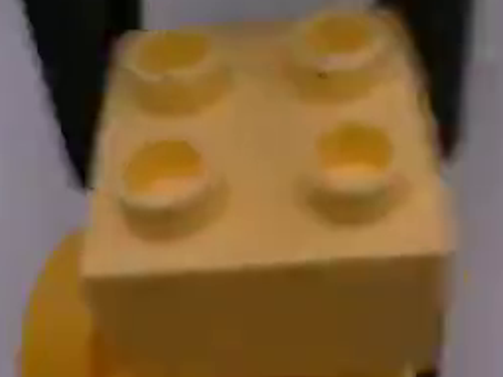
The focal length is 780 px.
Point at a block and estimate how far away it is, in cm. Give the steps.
Location: (271, 233)
Edges: (91, 201), (444, 189)
Apparent span = sqrt((444 - 91)^2 + (201 - 189)^2) = 353 px
Actual span: about 3.1 cm
Depth = focal length * actual span / apparent span = 780 * 3.1 / 353 = 6.8 cm
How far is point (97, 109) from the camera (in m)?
0.081
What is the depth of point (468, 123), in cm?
16.7
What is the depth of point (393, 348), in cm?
7.2
